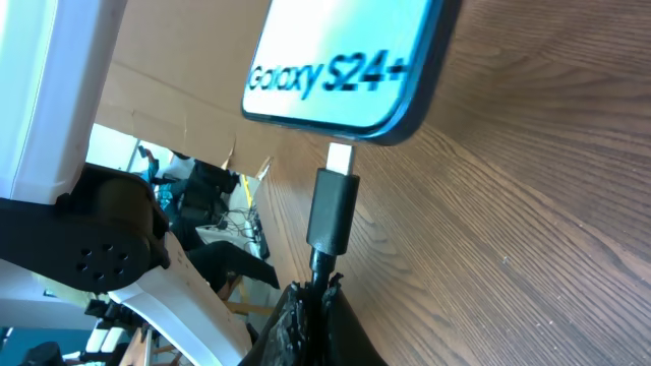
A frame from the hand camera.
Depth of the charger @ (x=334, y=207) from the viewer? [millimetres]
Roughly 90 mm from the viewpoint.
Compute the depth of the phone @ (x=346, y=61) in camera coordinates. [millimetres]
Somewhere near 73 mm.
depth from camera for point (x=267, y=77)
[millimetres]
Maybe 101 mm.
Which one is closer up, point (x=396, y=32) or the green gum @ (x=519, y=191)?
The camera can't see the green gum from here.
